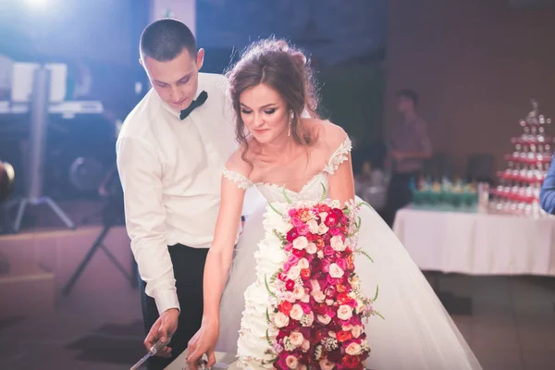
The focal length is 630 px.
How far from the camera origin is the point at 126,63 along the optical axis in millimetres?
7594

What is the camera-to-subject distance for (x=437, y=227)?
439 centimetres

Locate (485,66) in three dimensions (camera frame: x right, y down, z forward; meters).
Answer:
(2.58, -1.47, 7.86)

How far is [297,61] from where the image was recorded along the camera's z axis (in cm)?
177

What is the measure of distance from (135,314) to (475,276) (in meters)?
3.08

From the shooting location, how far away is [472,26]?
7859 millimetres

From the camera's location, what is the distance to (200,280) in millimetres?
2105

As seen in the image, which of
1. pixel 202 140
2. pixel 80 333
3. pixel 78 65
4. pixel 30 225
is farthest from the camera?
pixel 78 65

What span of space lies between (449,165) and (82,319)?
5.14 meters

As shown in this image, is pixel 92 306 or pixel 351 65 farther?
pixel 351 65

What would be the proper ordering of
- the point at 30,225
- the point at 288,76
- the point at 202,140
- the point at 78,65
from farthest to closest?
the point at 78,65 → the point at 30,225 → the point at 202,140 → the point at 288,76

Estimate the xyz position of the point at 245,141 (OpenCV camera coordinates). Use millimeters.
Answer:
(-91, -125, 1802)

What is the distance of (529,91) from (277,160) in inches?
264

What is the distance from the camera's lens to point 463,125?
803 cm

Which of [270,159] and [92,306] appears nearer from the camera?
[270,159]

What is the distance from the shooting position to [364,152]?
8359 millimetres

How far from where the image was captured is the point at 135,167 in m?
1.93

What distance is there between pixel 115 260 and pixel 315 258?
379 centimetres

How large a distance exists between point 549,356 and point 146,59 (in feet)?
10.00

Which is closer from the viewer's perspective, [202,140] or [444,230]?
[202,140]

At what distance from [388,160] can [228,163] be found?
21.5ft

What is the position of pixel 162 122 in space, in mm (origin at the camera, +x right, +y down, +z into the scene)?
(-364, -197, 2004)

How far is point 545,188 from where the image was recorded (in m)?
2.70
